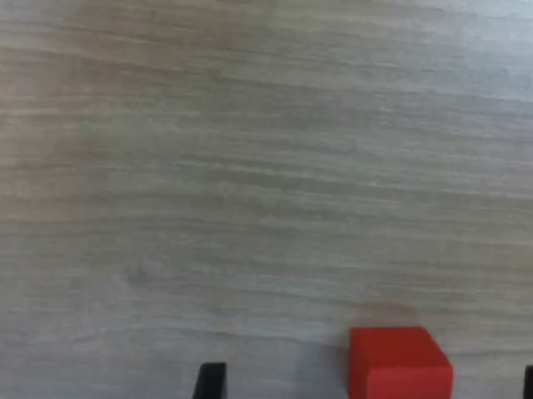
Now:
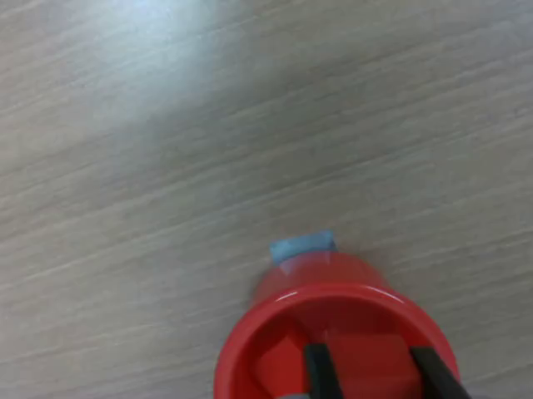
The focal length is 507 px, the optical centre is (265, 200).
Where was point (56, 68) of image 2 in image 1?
out of view
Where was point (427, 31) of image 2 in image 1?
out of view
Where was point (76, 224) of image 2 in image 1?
out of view
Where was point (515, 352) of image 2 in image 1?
out of view
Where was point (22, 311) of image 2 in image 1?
out of view
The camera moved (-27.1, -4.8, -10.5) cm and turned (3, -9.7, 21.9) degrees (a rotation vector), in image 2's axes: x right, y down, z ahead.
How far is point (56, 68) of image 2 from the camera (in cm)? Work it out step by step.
Same point in image 1: out of view, so can't triangulate
Depth ≈ 25.3 cm
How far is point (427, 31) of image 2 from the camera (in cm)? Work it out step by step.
Same point in image 1: out of view, so can't triangulate
Depth ≈ 24.4 cm
